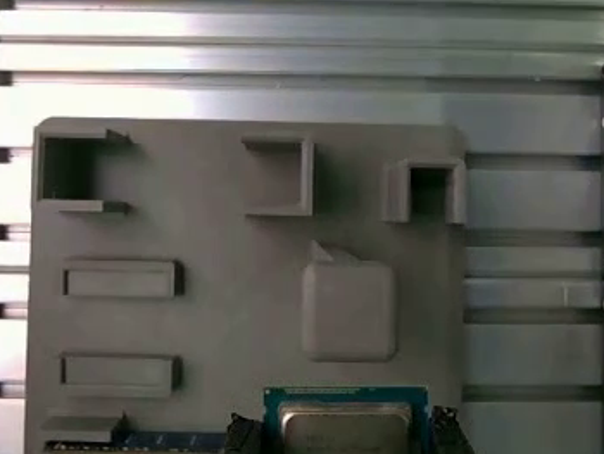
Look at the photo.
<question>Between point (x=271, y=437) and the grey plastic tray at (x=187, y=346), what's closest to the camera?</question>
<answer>point (x=271, y=437)</answer>
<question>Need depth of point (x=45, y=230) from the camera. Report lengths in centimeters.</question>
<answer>34.5 cm</answer>
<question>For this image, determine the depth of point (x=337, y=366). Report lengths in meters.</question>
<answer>0.348 m</answer>
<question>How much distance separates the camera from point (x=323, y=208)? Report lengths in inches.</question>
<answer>13.6 in</answer>
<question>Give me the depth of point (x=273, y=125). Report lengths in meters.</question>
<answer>0.348 m</answer>
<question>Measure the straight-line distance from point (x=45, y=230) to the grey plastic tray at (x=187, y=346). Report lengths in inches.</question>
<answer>3.6 in</answer>
